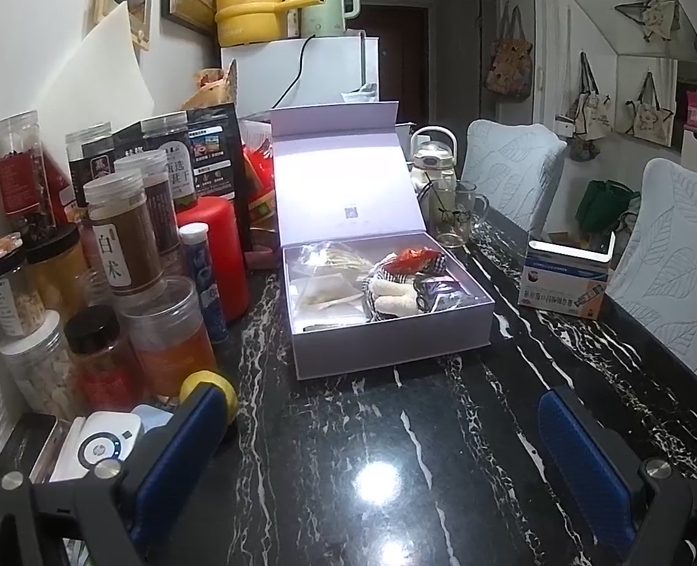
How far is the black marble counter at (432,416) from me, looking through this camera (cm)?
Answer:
34.2 cm
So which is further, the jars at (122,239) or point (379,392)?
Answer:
Point (379,392)
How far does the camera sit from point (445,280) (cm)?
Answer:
49.7 cm
